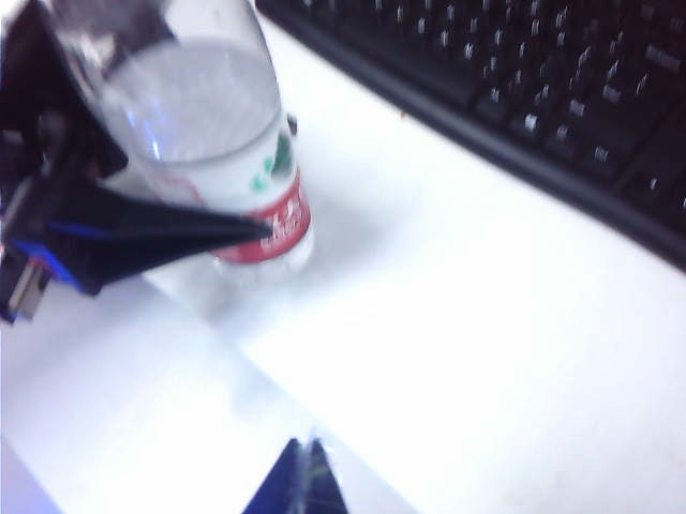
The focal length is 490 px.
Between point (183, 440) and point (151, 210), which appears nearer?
point (151, 210)

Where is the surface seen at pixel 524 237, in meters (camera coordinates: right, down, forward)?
(0.104, -0.011, 0.289)

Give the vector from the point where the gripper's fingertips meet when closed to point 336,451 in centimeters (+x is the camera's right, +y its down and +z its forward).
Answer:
(0.2, 6.1, 14.9)

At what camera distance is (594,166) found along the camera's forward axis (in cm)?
28.0

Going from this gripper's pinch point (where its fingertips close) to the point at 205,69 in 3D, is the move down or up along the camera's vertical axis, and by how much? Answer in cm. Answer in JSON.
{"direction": "up", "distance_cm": 9.1}

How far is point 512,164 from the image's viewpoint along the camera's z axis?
29.6 cm

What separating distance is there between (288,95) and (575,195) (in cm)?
20.3

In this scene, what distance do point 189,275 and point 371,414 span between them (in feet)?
0.443

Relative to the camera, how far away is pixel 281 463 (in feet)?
0.286

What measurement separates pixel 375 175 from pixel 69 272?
194 mm

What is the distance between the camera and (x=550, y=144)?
0.289 metres

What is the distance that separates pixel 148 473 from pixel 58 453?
50mm

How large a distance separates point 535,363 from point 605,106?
0.158m

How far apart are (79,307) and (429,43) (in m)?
0.274

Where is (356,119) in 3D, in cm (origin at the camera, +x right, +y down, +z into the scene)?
(0.5, -9.4, 33.7)

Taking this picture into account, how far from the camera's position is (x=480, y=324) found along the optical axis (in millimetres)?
269

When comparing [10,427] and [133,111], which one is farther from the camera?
[10,427]

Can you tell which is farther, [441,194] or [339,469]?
[441,194]

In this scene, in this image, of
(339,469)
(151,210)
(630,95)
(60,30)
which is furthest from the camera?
(630,95)

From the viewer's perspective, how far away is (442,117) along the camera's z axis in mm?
314

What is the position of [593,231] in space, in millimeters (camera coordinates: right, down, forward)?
(142, -14, 284)

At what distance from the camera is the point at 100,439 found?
0.827 ft

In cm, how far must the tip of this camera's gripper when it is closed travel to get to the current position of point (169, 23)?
11.2

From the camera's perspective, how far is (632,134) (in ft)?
0.923

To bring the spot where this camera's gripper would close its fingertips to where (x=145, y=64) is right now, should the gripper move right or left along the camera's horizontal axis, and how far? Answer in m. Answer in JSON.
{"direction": "left", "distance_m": 0.048}

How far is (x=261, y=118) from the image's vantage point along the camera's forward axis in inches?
6.41

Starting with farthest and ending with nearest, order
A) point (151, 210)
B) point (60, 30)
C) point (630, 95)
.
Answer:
point (630, 95)
point (151, 210)
point (60, 30)
